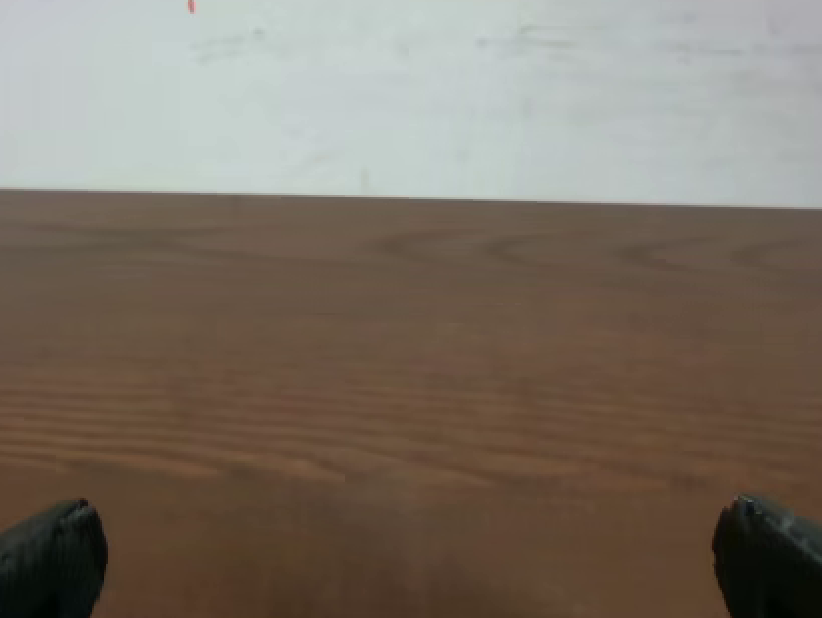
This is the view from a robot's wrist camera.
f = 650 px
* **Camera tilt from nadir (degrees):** 57
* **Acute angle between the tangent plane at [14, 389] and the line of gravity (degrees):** 90
